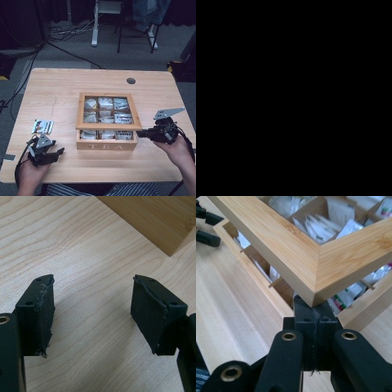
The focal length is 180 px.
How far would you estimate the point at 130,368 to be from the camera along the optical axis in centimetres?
9.9

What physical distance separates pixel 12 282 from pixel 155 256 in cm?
10.4

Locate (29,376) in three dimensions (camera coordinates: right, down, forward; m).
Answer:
(-0.035, 0.042, 0.088)

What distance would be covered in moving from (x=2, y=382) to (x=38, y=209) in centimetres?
14.1

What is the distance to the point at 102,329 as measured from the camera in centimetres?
10.5

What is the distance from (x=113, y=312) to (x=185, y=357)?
0.052m

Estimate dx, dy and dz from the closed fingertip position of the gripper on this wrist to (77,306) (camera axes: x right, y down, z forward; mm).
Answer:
(-7, 12, 1)

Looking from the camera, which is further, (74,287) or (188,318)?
(74,287)

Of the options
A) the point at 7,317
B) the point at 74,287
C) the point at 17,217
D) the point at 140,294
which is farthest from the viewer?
the point at 17,217

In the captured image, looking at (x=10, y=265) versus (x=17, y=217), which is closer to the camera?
(x=10, y=265)

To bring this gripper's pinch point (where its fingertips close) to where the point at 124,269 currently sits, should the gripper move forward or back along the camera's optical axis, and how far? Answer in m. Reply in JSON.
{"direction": "forward", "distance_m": 0.020}

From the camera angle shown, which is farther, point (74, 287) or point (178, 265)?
point (178, 265)

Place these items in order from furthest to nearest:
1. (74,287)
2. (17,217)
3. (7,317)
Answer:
1. (17,217)
2. (74,287)
3. (7,317)

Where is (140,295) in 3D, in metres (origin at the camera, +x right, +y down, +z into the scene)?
(0.020, 0.001, 0.088)

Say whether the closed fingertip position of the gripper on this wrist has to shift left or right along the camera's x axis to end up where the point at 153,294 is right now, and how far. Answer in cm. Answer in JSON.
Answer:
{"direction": "right", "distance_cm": 2.8}

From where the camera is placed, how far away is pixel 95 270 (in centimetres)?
12.3

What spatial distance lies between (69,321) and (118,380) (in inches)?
1.64

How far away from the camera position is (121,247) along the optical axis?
136 mm

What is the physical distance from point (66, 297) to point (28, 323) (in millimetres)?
47

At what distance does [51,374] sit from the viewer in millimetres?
90

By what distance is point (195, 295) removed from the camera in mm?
127

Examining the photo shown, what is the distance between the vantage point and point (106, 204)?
6.13 inches

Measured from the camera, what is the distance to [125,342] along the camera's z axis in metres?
0.104

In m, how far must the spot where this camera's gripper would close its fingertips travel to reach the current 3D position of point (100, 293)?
0.011

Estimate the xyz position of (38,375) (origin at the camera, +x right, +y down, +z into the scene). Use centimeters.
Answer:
(-3.1, 4.2, 8.9)

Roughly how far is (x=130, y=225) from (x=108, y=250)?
34 millimetres

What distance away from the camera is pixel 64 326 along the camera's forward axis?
10.3 cm
